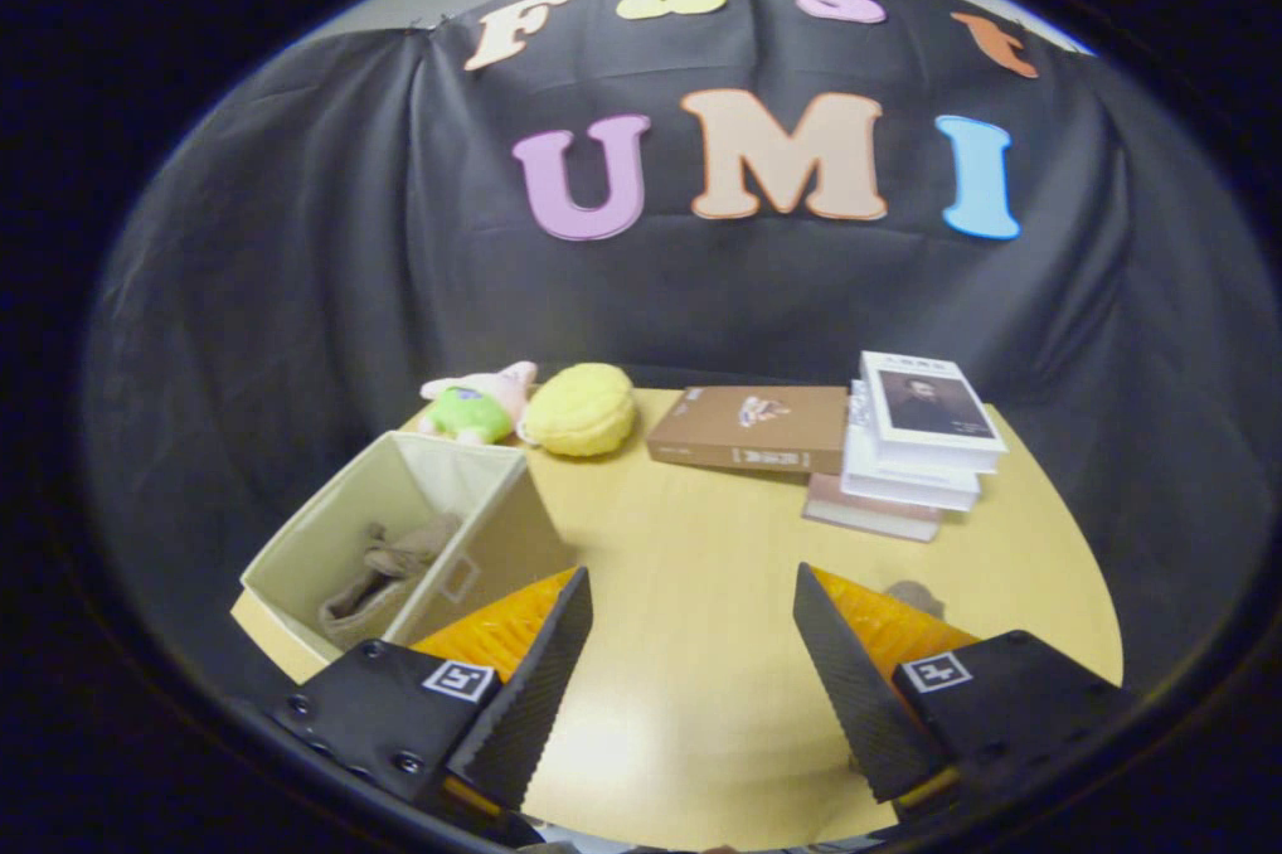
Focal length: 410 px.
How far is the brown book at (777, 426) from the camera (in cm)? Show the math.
Actual size ~ 25.5 cm
Endpoints: (661, 420), (844, 431)
Size in the image = sqrt((844 - 661)**2 + (431 - 420)**2) = 183 px
Depth = focal length * actual size / size in the image = 410 * 25.5 / 183 = 57.1 cm
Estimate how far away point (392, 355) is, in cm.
81.9
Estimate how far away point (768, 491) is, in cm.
50.7
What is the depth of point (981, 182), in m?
0.52
